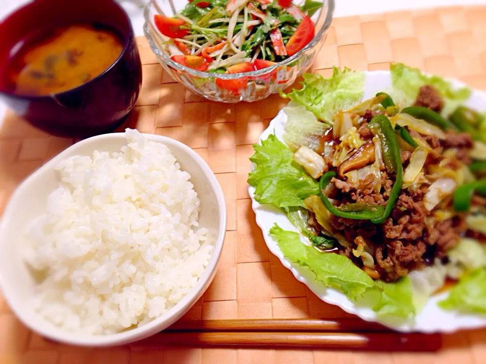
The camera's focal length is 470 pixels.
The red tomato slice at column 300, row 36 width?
0.012 meters
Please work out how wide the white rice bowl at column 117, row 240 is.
0.110 meters
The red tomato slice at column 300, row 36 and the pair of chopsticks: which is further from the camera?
The red tomato slice
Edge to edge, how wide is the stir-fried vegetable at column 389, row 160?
0.009 meters
